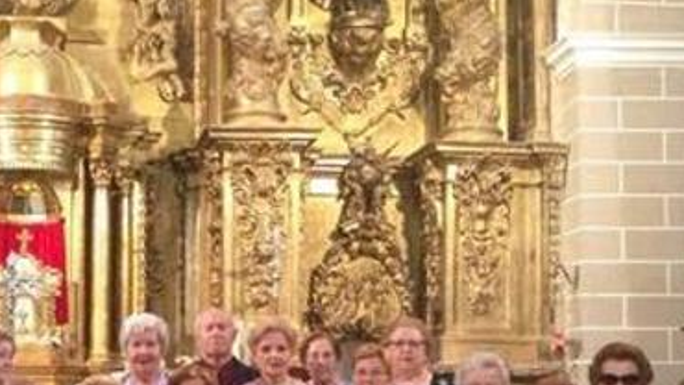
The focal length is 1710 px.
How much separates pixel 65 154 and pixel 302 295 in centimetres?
173

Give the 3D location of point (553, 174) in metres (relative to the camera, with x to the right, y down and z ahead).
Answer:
(1.32, -0.11, 10.98)

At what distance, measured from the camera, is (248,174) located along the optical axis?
10.6 meters

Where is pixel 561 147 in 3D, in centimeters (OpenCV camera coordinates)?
(136, -28, 1091)

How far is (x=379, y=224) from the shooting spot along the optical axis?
10.8 metres

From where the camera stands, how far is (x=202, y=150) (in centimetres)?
1071

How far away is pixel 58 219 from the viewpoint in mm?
10646

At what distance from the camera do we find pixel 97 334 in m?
10.6

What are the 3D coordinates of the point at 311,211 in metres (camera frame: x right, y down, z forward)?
(-0.20, 0.13, 11.09)

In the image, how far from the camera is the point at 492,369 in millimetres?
5832

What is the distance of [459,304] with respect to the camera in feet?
35.4

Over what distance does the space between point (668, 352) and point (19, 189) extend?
4150mm

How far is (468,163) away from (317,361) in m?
4.43

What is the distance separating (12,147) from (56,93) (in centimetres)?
47

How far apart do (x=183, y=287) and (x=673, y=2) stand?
11.5 ft

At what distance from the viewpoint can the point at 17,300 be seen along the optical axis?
33.7 feet

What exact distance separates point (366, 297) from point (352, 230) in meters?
0.43

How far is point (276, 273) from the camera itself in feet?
34.5
